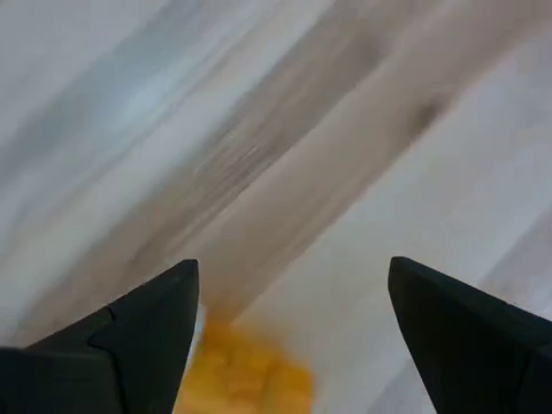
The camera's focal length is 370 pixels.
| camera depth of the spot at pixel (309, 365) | 19.9 cm |
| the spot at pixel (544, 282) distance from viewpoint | 23.3 cm |
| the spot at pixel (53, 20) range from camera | 15.9 cm |
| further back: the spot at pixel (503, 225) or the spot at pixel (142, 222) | The spot at pixel (503, 225) |
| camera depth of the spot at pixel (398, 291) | 10.2 cm |
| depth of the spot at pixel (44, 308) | 16.5 cm |
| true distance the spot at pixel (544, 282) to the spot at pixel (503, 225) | 4.8 cm |
